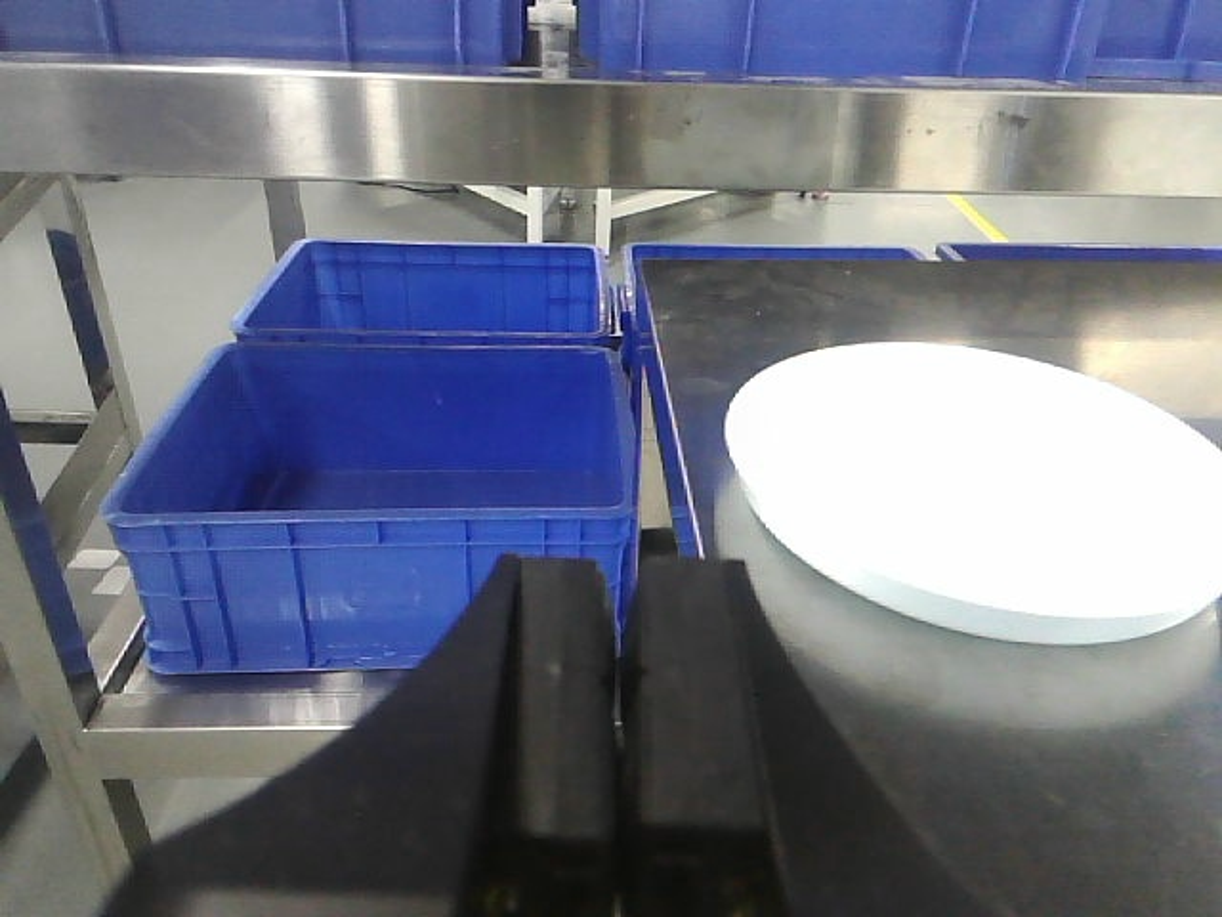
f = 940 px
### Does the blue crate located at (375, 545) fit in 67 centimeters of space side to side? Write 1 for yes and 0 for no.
1

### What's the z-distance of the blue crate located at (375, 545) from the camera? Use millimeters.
770

